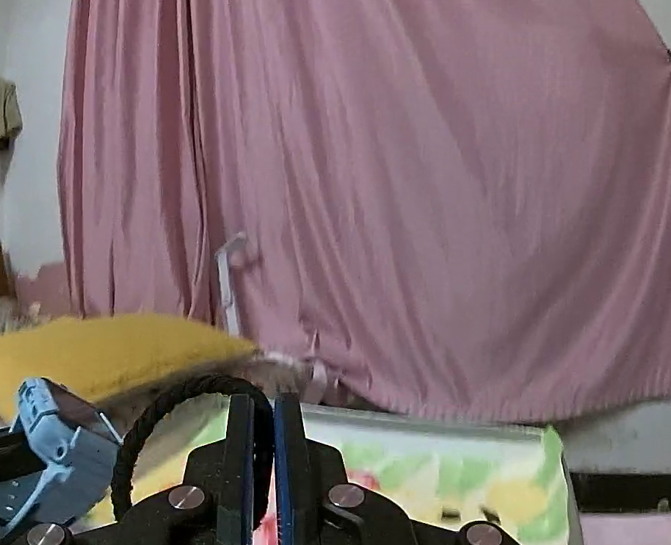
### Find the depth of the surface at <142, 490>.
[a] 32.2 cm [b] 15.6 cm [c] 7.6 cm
[a] 32.2 cm

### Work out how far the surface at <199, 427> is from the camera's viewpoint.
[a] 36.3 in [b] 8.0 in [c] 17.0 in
[c] 17.0 in

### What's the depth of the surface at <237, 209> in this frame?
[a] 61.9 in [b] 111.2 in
[a] 61.9 in

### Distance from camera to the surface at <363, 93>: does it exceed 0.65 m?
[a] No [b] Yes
[b] Yes

